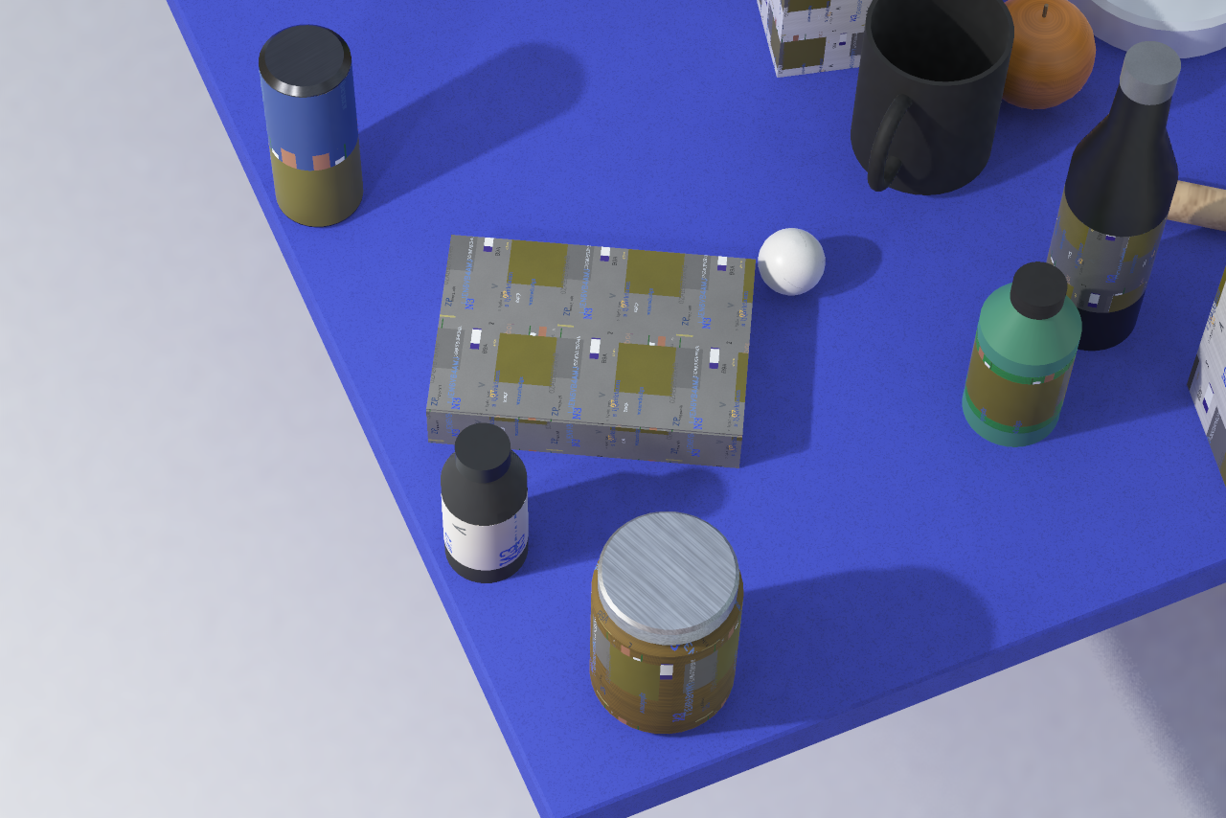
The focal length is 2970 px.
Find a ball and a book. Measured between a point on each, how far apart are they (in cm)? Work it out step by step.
Ball: pixel (791, 261), depth ≈ 174.3 cm
Book: pixel (594, 350), depth ≈ 170.9 cm
Gap across the image ≈ 12.7 cm
Depth gap = 174.3 − 170.9 = 3.4 cm
Distance = √(gap across the image² + depth gap²) = √(12.7² + 3.4²) = 13.1 cm
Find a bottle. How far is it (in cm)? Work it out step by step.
Location: (1119, 199)
Edges: (1066, 180), (1169, 210)
Size in the image = √((1169 − 1066)² + (210 − 180)²) = 107 px
Physical size ≈ 5.9 cm
Distance = focal length × physical size ÷ size in the image = 2970 × 5.9 ÷ 107 = 163.8 cm
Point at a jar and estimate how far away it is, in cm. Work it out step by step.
Location: (665, 623)
Edges: (591, 620), (739, 624)
Size in the image = √((739 − 591)² + (624 − 620)²) = 148 px
Physical size ≈ 7.7 cm
Distance = focal length × physical size ÷ size in the image = 2970 × 7.7 ÷ 148 = 154.5 cm
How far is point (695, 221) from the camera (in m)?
1.802
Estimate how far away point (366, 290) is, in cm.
177.1
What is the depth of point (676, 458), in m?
1.705
